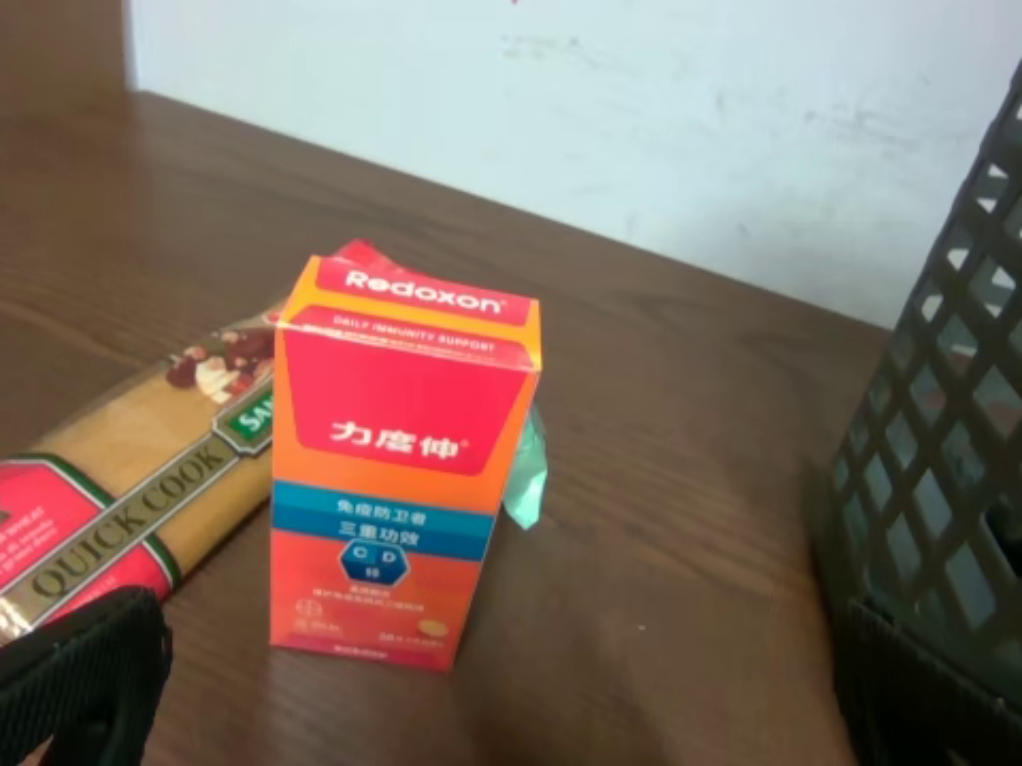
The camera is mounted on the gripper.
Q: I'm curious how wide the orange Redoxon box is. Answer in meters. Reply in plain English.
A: I'd say 0.067 meters.
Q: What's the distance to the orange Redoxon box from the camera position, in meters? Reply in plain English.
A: 0.178 meters from the camera.
